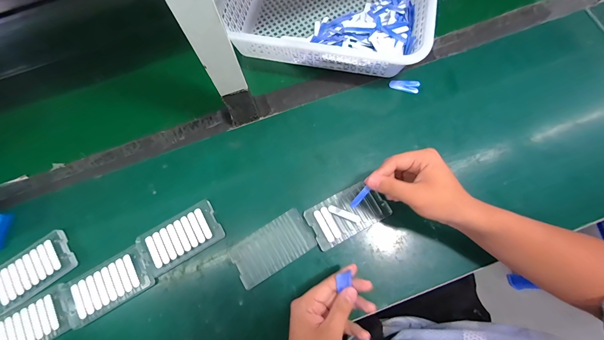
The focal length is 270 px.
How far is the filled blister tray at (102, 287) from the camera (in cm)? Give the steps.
Endpoints: (66, 309), (145, 264)
Actual size ≈ 13.5 cm
Size in pixels = sqrt((145 - 66)^2 + (309 - 264)^2) = 91 px
Depth = focal length * actual size / size in pixels = 270 * 13.5 / 91 = 40.1 cm
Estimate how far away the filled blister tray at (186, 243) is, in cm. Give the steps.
Endpoints: (144, 261), (216, 219)
Actual size ≈ 12.9 cm
Size in pixels = sqrt((216 - 144)^2 + (261 - 219)^2) = 83 px
Depth = focal length * actual size / size in pixels = 270 * 12.9 / 83 = 42.0 cm
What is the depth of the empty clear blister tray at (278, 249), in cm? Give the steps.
Endpoints: (239, 277), (310, 229)
Actual size ≈ 13.1 cm
Size in pixels = sqrt((310 - 239)^2 + (277 - 229)^2) = 86 px
Depth = focal length * actual size / size in pixels = 270 * 13.1 / 86 = 41.1 cm
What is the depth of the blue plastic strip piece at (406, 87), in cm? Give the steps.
Endpoints: (388, 83), (419, 89)
Actual size ≈ 5.5 cm
Size in pixels = sqrt((419 - 388)^2 + (89 - 83)^2) = 32 px
Depth = focal length * actual size / size in pixels = 270 * 5.5 / 32 = 46.4 cm
